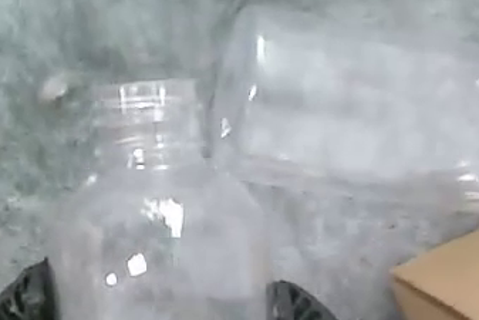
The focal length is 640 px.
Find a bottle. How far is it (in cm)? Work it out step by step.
Location: (405, 120)
Edges: (409, 203), (438, 39)
Size in pixels = √((438 - 409)² + (203 - 39)²) = 167 px
True size ≈ 4.7 cm
Depth = focal length · true size / size in pixels = 640 · 4.7 / 167 = 18.0 cm
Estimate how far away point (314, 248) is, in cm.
18.4
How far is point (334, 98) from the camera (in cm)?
17.9
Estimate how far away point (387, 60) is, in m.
0.179
